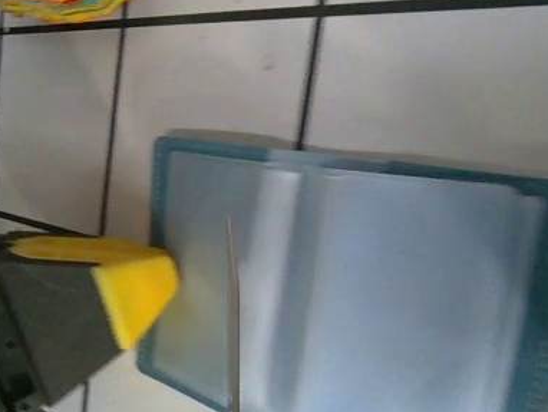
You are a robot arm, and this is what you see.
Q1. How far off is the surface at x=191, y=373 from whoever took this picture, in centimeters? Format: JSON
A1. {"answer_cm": 22.5}

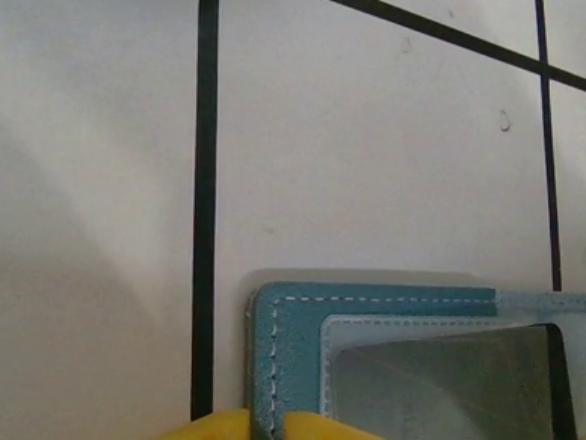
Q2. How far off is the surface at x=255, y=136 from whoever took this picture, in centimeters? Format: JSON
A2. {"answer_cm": 10.5}

